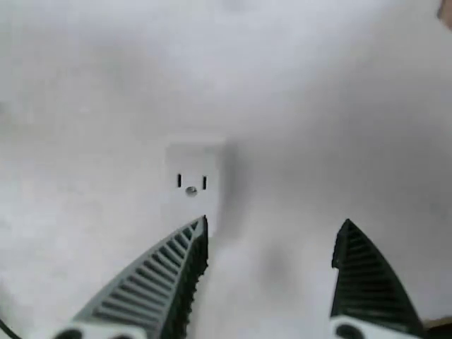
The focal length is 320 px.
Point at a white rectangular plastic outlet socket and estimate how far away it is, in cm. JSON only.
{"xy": [193, 162], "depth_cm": 15.9}
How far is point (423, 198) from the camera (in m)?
0.152
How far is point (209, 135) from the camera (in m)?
0.154
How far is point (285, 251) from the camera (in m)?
0.168
